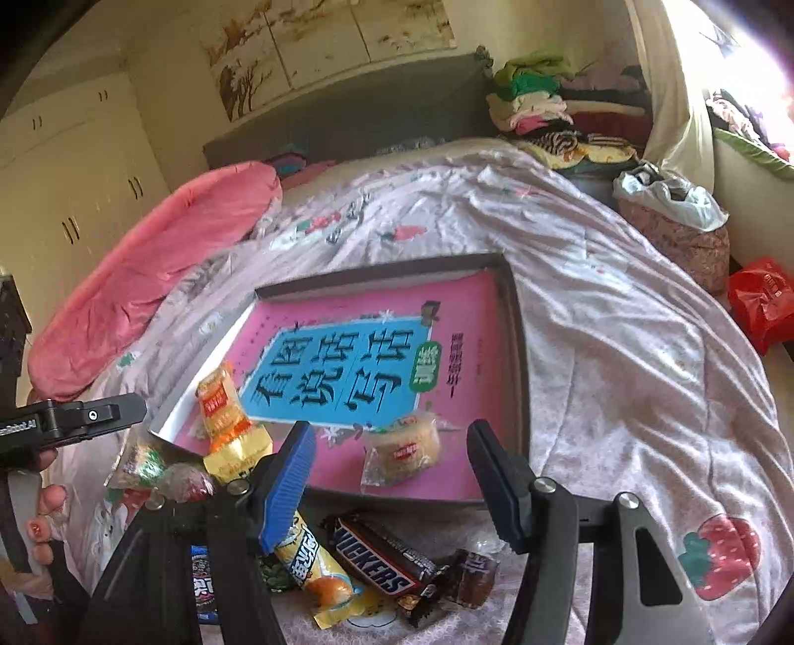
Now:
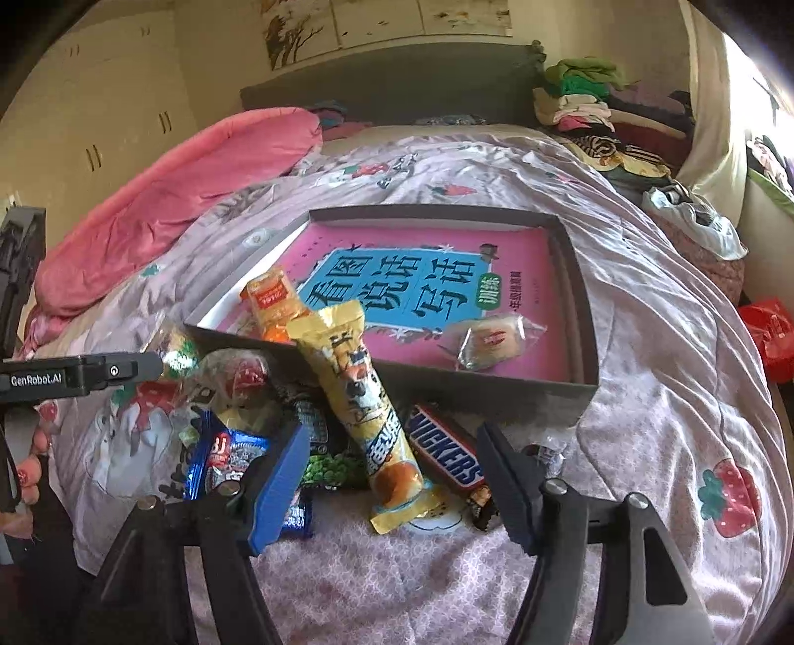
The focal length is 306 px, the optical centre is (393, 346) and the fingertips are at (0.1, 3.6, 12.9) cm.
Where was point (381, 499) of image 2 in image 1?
[316, 603]
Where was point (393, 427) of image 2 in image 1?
[310, 549]
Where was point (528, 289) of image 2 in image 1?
[470, 355]
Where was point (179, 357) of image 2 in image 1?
[147, 468]
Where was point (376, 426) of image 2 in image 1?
[292, 550]
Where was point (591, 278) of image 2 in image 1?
[547, 321]
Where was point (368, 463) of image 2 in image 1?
[294, 578]
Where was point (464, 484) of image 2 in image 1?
[389, 592]
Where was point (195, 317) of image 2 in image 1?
[156, 425]
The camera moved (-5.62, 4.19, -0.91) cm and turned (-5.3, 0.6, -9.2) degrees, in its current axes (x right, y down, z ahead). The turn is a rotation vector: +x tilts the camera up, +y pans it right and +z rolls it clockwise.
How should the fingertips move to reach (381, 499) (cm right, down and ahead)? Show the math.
In image 1: (316, 603)
Lens distortion: too large to triangulate
Depth by eye ≈ 13.3 cm
Right of the camera ≈ -0.6 cm
Down from the camera ≈ 7.3 cm
From the fingertips = (right, down, depth) − fingertips = (-0.6, 7.3, 13.3) − (0.1, 3.6, 12.9) = (-0.7, 3.7, 0.4) cm
Between the fingers? no
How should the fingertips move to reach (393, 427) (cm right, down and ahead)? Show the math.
In image 1: (310, 549)
Lens distortion: too large to triangulate
Depth by eye ≈ 13.8 cm
Right of the camera = (x − centre x) × depth ÷ focal length = (393 − 393) × 13.8 ÷ 306 = 0.0 cm
Down from the camera = (y − centre y) × depth ÷ focal length = (427 − 346) × 13.8 ÷ 306 = 3.7 cm
From the fingertips = (right, down, depth) − fingertips = (0.0, 3.7, 13.8) − (0.1, 3.6, 12.9) = (-0.1, 0.1, 0.9) cm
Between the fingers? maybe
